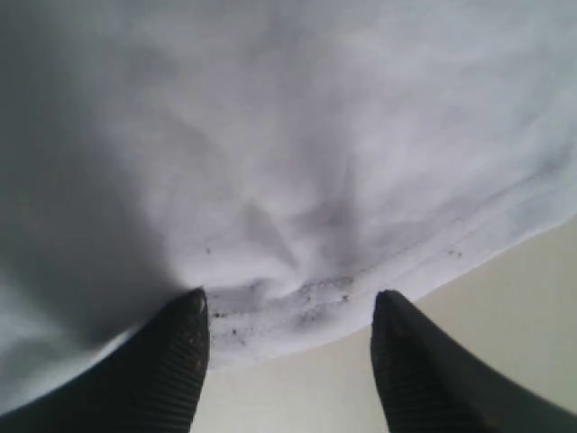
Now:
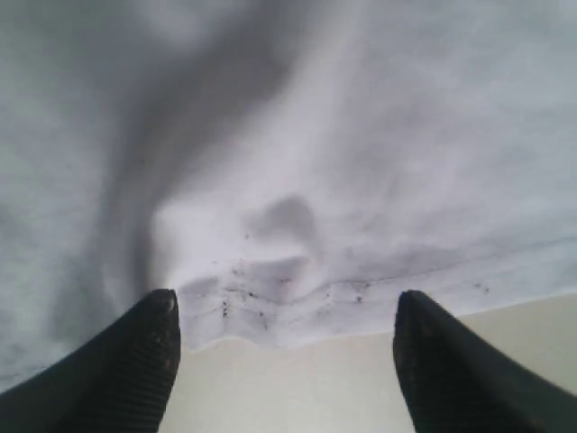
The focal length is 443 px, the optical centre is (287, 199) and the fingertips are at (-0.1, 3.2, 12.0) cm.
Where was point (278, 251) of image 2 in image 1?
[243, 261]
